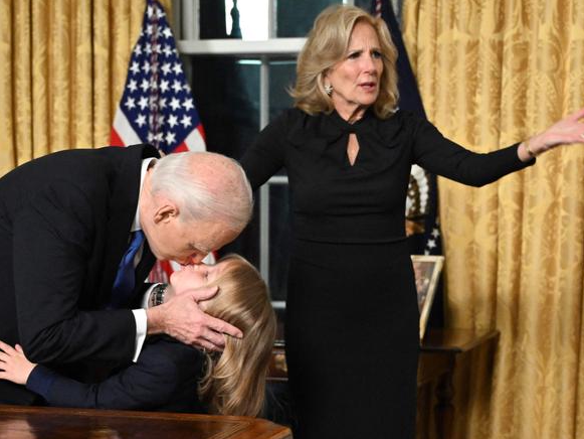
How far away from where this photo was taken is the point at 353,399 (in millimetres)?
3181

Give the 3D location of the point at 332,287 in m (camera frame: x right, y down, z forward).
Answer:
(0.13, 0.22, 3.16)

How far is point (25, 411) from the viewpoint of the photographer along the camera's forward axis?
2080 mm

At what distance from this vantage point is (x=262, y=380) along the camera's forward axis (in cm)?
231

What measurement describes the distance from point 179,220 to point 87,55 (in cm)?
265

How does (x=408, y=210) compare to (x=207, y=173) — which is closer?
(x=207, y=173)

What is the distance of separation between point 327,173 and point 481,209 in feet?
4.06

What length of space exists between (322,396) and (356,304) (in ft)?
1.07

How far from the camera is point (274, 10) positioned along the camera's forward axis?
15.4 ft

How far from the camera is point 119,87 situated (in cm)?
458

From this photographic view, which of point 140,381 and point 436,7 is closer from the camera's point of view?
point 140,381

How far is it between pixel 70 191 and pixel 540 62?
2.55 metres

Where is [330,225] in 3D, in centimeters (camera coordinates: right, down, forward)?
(13, 2, 318)

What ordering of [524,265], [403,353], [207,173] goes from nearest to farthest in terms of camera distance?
1. [207,173]
2. [403,353]
3. [524,265]

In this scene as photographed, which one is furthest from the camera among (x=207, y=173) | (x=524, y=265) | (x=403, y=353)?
(x=524, y=265)

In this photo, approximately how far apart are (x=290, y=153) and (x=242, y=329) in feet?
3.75

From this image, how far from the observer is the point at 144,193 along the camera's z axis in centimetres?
222

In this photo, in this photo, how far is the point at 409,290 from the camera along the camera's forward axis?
10.5 ft

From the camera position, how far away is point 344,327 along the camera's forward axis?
3161mm

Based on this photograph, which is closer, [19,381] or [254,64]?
[19,381]

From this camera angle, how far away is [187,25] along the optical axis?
4.75 m

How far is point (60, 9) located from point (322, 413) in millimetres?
2458

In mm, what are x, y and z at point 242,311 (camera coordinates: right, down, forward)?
(-114, 212, 2229)
